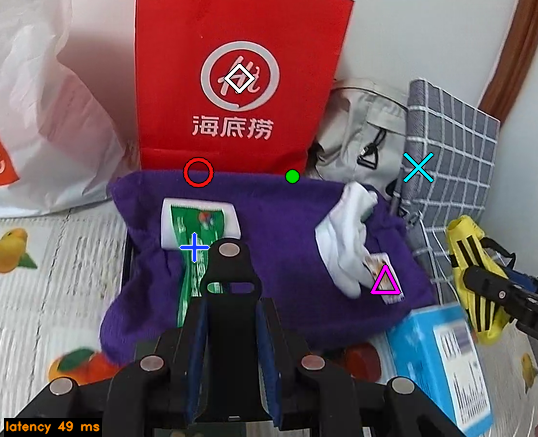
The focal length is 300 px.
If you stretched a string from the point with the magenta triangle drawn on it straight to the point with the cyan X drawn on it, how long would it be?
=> 155 millimeters
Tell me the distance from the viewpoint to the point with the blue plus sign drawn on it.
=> 275 millimeters
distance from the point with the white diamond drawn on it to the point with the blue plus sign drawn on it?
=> 187 millimeters
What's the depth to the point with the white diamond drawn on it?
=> 300 millimeters
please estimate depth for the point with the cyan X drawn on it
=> 361 millimeters
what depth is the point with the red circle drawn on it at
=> 354 millimeters
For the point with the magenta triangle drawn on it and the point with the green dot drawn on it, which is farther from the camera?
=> the point with the green dot drawn on it
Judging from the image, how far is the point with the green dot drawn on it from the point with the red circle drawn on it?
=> 136 millimeters
